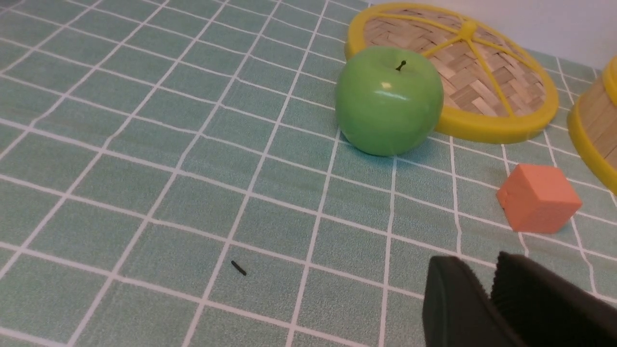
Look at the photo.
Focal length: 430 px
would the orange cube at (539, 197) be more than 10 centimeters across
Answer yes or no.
No
